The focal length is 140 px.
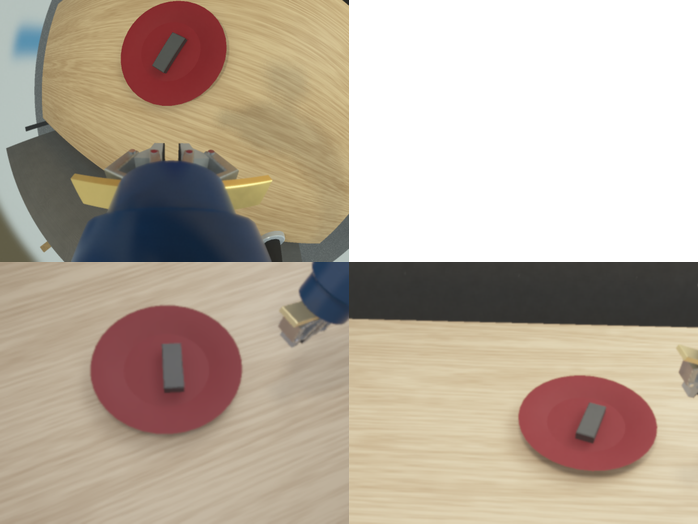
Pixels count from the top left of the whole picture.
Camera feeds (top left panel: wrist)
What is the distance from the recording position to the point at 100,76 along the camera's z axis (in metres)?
0.33

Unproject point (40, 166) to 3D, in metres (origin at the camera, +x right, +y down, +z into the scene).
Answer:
(-0.640, 0.168, 0.435)

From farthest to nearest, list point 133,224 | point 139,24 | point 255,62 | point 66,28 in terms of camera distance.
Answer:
point 66,28
point 139,24
point 255,62
point 133,224

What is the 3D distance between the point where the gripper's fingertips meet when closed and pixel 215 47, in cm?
20.4

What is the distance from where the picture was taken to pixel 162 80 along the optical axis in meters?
0.27

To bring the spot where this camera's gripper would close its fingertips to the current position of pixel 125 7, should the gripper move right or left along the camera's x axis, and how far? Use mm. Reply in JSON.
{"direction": "left", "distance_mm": 126}

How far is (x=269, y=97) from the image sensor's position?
0.21m

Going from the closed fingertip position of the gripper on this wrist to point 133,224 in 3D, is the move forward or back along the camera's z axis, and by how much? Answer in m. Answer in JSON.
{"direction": "back", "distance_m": 0.089}

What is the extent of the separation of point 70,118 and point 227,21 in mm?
595

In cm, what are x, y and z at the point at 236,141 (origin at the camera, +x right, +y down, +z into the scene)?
(12.0, 1.9, 25.0)

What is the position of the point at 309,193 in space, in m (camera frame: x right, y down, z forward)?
(0.332, 0.155, 0.204)

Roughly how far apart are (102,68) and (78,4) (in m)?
0.39

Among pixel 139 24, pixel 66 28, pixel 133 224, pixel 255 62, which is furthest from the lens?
pixel 66 28

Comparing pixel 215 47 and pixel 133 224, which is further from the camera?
pixel 215 47

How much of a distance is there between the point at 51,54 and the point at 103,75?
0.51 metres

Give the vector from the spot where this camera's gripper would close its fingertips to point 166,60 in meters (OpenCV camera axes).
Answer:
(-0.011, -0.149, 0.126)

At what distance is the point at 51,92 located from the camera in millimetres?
489

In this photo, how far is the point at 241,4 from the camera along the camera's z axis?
0.17 metres

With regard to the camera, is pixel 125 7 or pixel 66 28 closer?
pixel 125 7

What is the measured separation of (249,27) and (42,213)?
76.3 centimetres

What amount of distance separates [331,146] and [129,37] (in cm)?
51.8

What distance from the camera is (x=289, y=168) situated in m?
0.22

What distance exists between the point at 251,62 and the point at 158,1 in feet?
0.81

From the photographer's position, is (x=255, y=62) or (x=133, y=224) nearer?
(x=133, y=224)

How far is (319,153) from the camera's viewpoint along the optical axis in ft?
0.59

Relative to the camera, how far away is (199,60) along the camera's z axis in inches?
9.12

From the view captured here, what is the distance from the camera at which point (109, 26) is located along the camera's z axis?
0.924 feet
